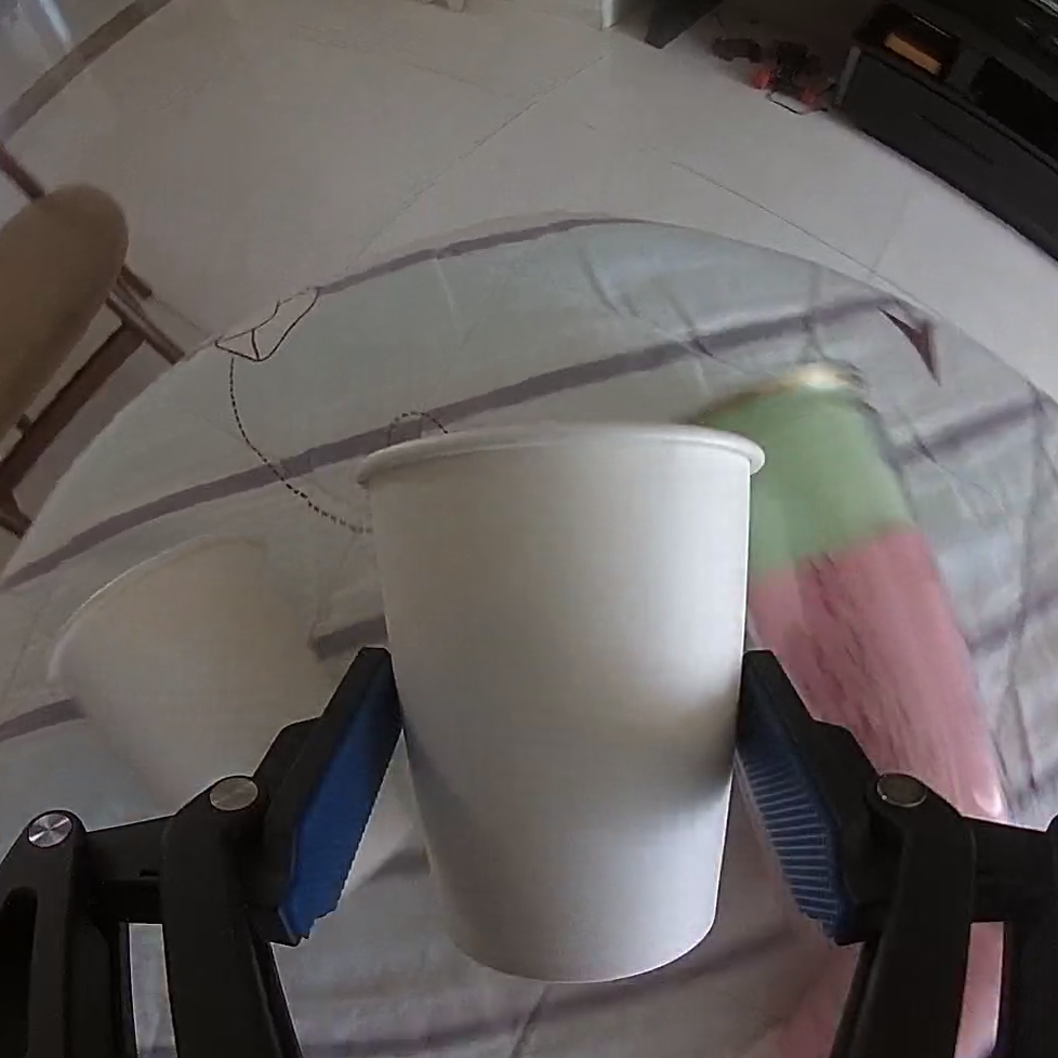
How much jaw opening does the white paper cup located at (565, 573) require? 5.3 centimetres
